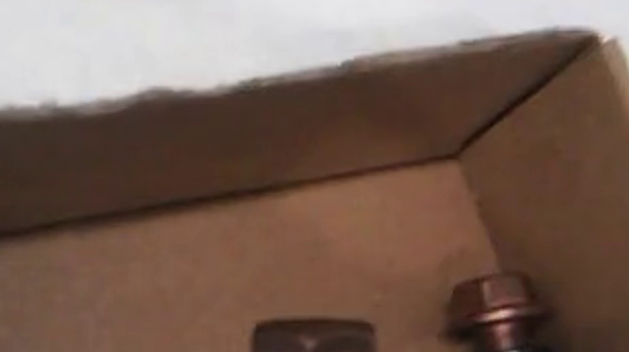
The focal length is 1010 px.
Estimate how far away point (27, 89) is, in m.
0.183
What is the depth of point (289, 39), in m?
0.203
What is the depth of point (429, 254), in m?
0.201
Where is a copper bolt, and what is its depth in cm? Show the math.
Pixel: (494, 310)
Endpoints: (450, 325), (540, 300)
Apparent span = sqrt((540 - 450)^2 + (325 - 300)^2) = 93 px
Real span ≈ 1.8 cm
Distance = focal length * real span / apparent span = 1010 * 1.8 / 93 = 19.5 cm
